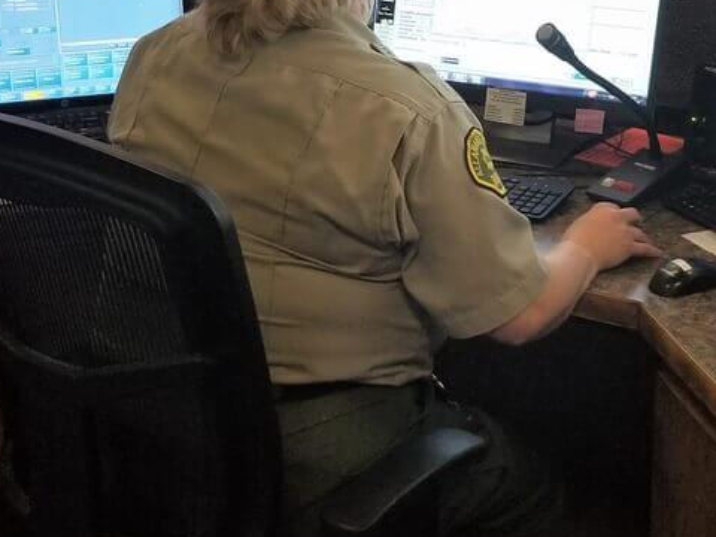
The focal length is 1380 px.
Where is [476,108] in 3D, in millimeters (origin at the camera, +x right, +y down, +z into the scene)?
(187, -253, 2164)

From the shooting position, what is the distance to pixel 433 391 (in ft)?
5.51

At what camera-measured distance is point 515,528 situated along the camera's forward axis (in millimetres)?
1623

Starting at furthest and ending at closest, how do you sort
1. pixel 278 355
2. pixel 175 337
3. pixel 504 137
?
pixel 504 137 → pixel 278 355 → pixel 175 337

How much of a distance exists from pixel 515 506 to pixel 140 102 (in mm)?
635

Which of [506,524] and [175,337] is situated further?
[506,524]

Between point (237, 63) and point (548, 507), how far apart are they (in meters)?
0.64

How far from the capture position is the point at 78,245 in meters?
1.26

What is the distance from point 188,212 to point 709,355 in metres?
0.58

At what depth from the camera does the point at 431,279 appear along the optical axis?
58.5 inches

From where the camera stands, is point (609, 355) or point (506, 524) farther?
point (609, 355)

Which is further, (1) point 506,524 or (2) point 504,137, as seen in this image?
(2) point 504,137

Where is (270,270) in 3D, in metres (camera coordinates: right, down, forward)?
(-0.09, 0.00, 1.47)

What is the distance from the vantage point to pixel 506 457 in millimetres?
1652

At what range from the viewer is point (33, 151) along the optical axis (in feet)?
3.96

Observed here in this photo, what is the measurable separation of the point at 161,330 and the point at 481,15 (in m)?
1.00

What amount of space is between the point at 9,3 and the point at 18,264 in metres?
0.92

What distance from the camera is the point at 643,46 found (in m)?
1.96

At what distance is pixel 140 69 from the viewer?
63.5 inches

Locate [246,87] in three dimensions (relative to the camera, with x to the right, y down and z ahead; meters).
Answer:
(-0.12, -0.19, 1.46)

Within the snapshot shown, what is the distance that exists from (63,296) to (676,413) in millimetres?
668

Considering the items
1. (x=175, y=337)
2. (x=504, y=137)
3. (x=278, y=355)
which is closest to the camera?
(x=175, y=337)

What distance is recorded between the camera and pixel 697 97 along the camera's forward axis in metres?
1.97
